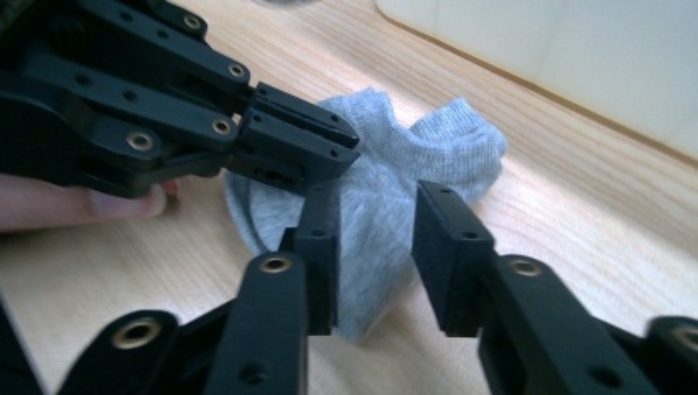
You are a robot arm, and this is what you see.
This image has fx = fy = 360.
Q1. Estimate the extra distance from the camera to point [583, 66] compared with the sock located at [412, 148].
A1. The distance from the camera to point [583, 66] exceeds that to the sock located at [412, 148] by 32mm.

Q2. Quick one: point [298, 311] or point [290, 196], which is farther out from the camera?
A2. For point [290, 196] versus point [298, 311], the deeper object is point [290, 196].

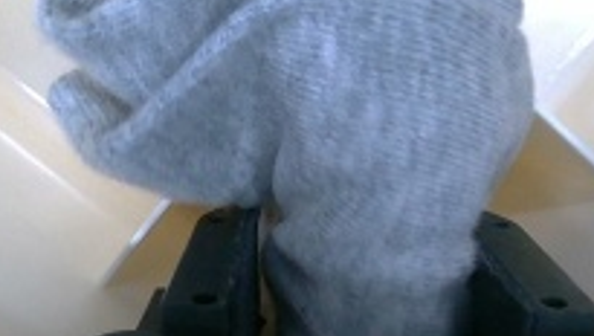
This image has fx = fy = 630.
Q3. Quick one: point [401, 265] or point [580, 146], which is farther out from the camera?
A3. For point [580, 146] versus point [401, 265], the deeper object is point [580, 146].

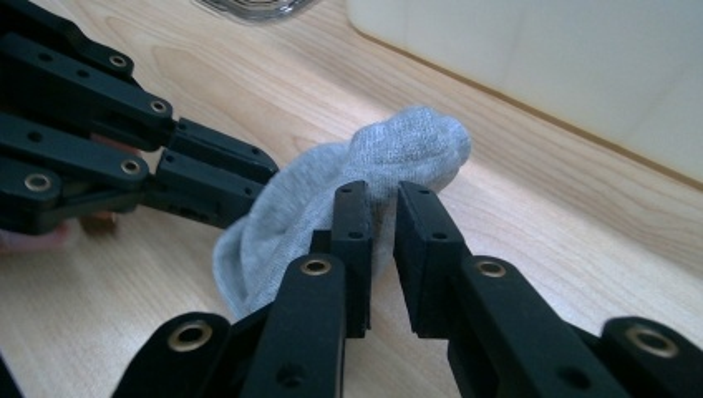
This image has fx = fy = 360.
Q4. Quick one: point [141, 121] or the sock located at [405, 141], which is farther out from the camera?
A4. For the sock located at [405, 141] versus point [141, 121], the deeper object is point [141, 121].

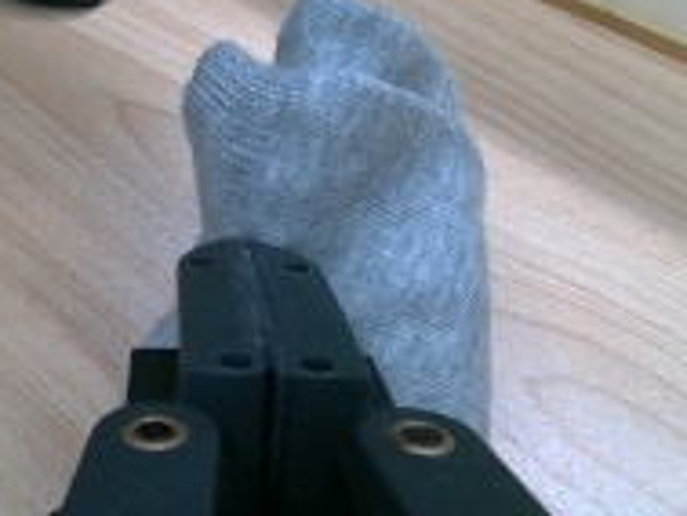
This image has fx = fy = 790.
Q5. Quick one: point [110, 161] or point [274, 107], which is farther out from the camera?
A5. For point [274, 107] versus point [110, 161], the deeper object is point [110, 161].

